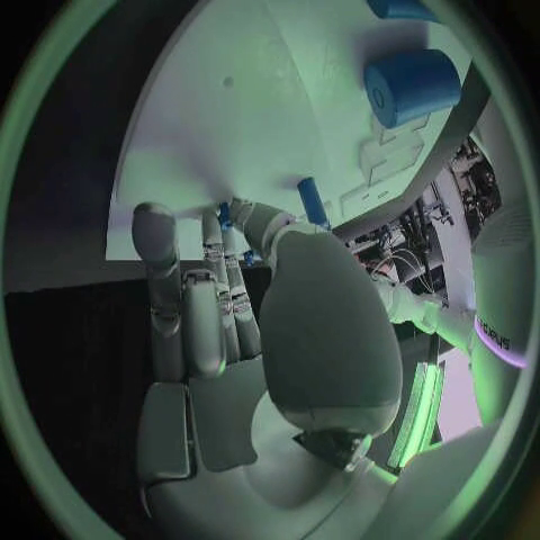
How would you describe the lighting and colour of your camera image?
Dim, with a greenish tint
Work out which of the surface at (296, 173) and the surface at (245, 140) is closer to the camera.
The surface at (245, 140)
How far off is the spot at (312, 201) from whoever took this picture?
119 millimeters
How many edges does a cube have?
Twelve
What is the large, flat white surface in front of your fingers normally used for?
Putting objects on to work with
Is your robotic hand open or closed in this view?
The hand looks mostly open, with its fingers extended rather than curled into a fist.
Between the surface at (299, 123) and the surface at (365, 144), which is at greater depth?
The surface at (365, 144)
